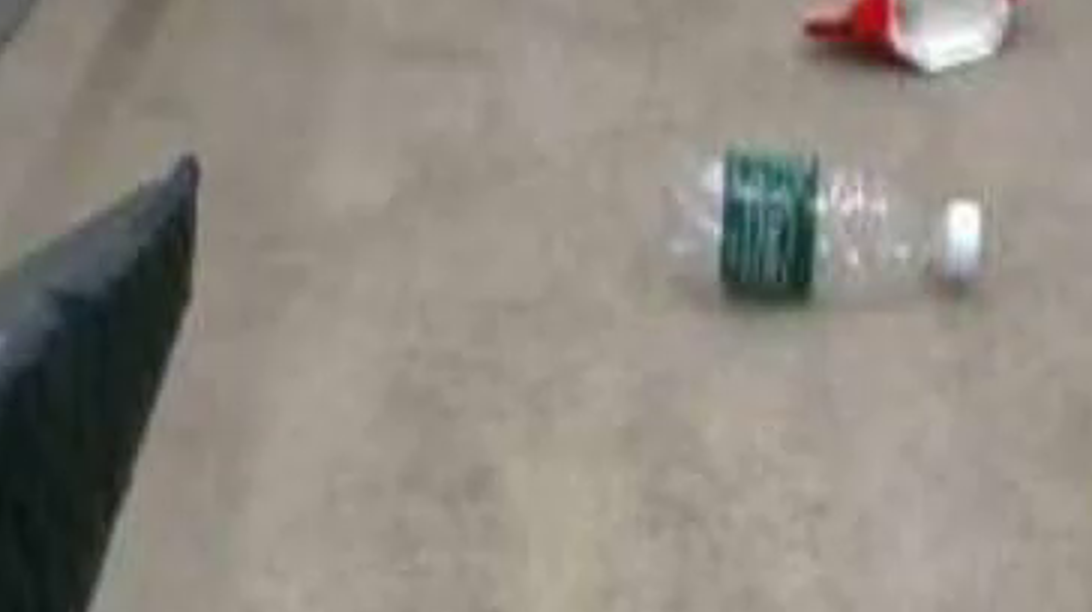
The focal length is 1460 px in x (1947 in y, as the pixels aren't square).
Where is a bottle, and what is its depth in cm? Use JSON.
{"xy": [766, 223], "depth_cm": 83.1}
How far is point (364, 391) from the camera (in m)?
0.814
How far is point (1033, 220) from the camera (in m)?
0.908
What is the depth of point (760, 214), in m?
0.830
